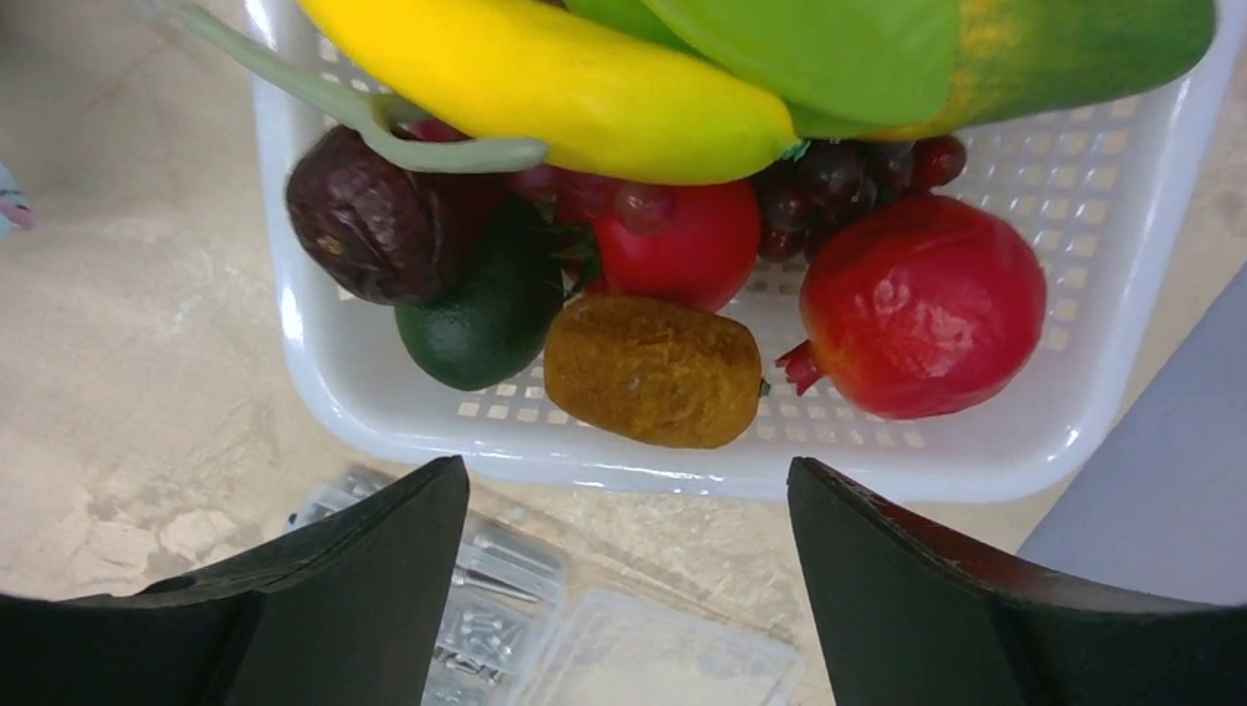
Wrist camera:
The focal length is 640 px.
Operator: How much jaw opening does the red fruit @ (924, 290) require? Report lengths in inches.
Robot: Just about 3 inches.
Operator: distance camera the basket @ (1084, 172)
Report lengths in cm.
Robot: 20 centimetres from the camera.
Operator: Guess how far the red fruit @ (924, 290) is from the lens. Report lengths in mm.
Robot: 189 millimetres from the camera.
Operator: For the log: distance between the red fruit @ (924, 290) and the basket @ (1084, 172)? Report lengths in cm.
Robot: It comes to 7 centimetres.
